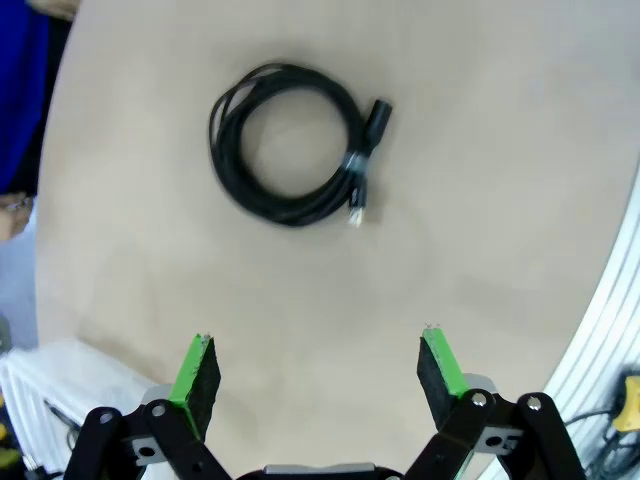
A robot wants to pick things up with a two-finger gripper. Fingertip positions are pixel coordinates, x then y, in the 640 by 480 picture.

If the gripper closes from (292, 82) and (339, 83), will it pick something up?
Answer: No

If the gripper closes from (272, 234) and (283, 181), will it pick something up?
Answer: Yes

